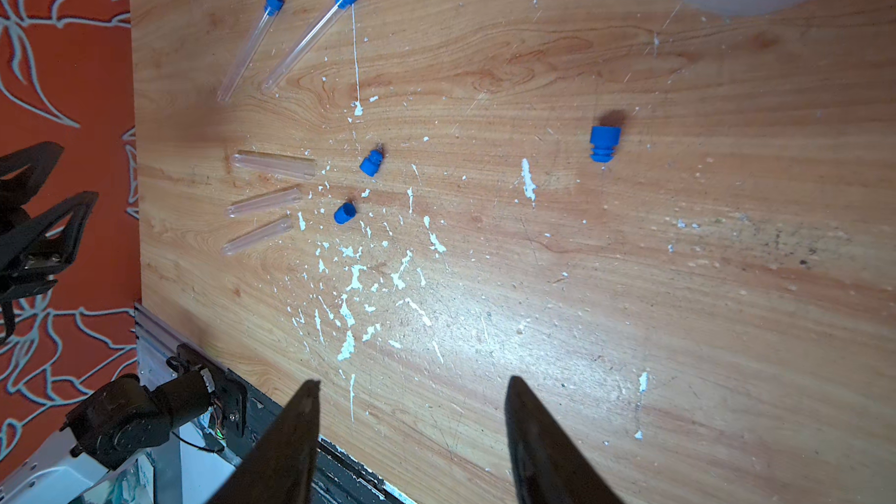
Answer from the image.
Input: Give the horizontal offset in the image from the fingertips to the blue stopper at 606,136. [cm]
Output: right: 11.5
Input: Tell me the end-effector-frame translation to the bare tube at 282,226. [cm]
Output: left: 16.3; down: 10.9; forward: 28.5
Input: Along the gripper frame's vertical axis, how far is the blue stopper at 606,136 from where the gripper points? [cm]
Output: up: 3.5
